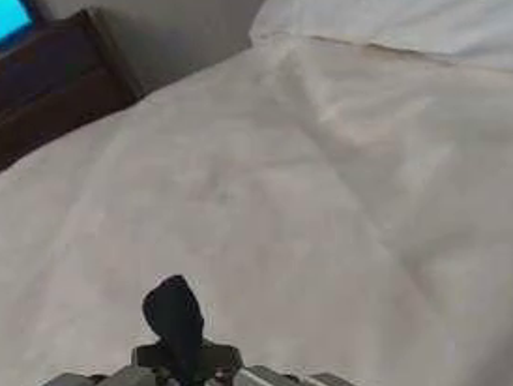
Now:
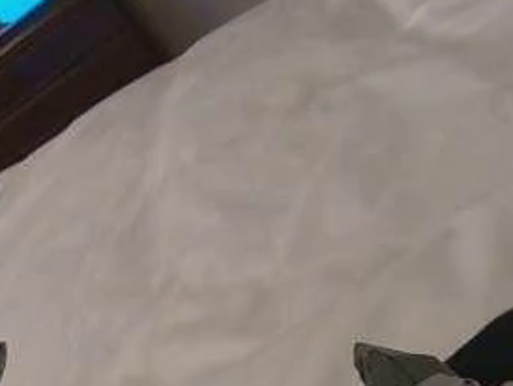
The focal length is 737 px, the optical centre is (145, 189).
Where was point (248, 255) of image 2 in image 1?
[113, 343]
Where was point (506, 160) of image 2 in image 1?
[348, 288]
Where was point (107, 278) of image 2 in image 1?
out of view
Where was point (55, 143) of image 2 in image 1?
out of view
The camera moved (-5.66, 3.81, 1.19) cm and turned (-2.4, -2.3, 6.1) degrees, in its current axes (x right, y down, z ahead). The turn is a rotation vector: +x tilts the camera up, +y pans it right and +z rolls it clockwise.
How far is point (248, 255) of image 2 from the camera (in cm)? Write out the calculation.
In image 1: (113, 343)
Lens distortion: small
With the camera's turn undone = (113, 343) rotated by (2.4, 2.3, -6.1) degrees = (157, 312)
Disparity in x = 157 - 248 = -91 px
Pixels from centre = 157 - 145 = 12 px
Depth = (focal length × move right - pixels from centre × move ahead) / disparity = (737 × (-5.66) - 12 × 1.19) / (-91) = (-4171.42 - 14.28) / (-91) = -4185.7 / (-91) = 46.0 cm
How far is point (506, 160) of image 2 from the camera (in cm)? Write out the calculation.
In image 1: (348, 288)
Lens distortion: small
With the camera's turn undone = (348, 288) rotated by (2.4, 2.3, -6.1) degrees = (387, 234)
Disparity in x = 387 - 506 = -119 px
Pixels from centre = 387 - 145 = 242 px
Depth = (focal length × move right - pixels from centre × move ahead) / disparity = (737 × (-5.66) - 242 × 1.19) / (-119) = (-4171.42 - 287.98) / (-119) = -4459.4 / (-119) = 37.5 cm
